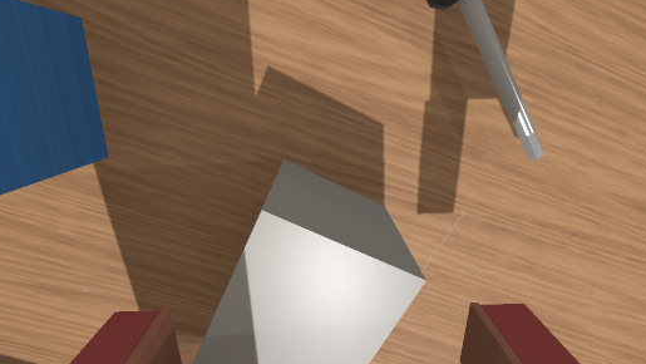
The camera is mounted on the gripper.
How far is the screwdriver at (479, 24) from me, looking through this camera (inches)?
Approx. 3.9 inches

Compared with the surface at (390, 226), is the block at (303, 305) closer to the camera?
Yes

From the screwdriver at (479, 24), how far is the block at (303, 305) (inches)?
Approx. 3.9 inches

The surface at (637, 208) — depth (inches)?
Approx. 5.3 inches

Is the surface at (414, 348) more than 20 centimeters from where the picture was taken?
No

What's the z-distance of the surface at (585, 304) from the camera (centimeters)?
Approx. 14.8 centimeters

